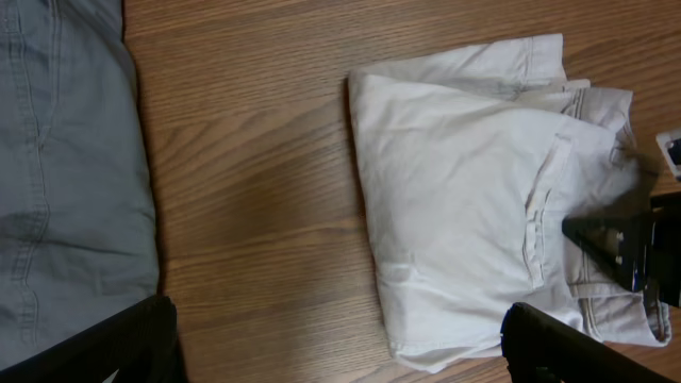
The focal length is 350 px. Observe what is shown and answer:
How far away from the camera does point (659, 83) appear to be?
35.3 cm

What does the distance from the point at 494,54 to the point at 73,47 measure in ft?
1.205

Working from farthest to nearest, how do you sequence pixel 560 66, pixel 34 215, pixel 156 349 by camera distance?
pixel 560 66
pixel 34 215
pixel 156 349

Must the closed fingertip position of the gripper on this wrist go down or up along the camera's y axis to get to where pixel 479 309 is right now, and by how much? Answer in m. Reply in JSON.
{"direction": "down", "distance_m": 0.074}

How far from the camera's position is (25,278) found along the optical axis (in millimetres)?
279

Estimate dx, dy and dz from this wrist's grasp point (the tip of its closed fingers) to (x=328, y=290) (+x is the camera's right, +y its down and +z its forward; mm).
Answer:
(-13, 68, 261)

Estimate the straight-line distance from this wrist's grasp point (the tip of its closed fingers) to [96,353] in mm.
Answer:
55

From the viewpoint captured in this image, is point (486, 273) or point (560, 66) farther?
point (560, 66)

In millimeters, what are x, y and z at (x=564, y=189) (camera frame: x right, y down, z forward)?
(207, -2, 318)

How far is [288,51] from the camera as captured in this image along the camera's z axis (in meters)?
0.330

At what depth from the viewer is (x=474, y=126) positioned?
297 millimetres

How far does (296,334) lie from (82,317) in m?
0.191

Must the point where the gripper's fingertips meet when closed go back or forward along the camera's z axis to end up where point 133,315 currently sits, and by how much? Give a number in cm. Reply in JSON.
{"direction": "back", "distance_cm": 1.8}

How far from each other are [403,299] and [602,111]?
0.814 feet

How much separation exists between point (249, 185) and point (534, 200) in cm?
27.1

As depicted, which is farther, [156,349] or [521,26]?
[521,26]

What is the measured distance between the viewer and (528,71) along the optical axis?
33.3cm

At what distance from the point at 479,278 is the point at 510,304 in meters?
0.046

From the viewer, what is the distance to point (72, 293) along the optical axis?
0.939ft

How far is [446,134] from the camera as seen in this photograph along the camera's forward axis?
0.976ft

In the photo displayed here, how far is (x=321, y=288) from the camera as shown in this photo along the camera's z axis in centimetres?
35.6

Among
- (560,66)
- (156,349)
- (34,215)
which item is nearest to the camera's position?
(156,349)

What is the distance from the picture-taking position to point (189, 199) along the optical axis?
33.9 centimetres

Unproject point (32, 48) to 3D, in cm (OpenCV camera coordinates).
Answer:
(-26.3, -12.3, 29.1)

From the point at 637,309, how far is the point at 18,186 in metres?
0.553

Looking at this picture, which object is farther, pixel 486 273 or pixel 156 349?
pixel 486 273

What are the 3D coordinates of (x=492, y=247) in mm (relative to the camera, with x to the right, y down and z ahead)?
(136, 50, 312)
